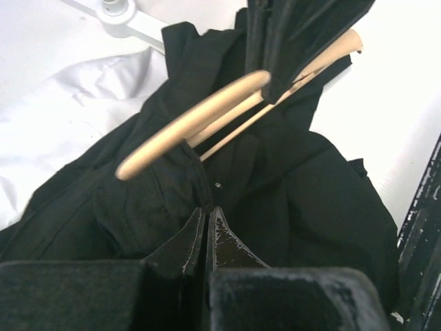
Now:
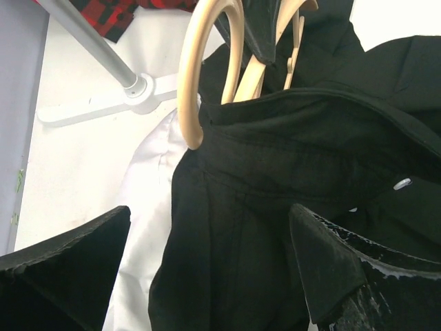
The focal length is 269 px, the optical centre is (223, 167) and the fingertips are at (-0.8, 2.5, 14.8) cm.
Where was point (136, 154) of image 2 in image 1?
[63, 70]
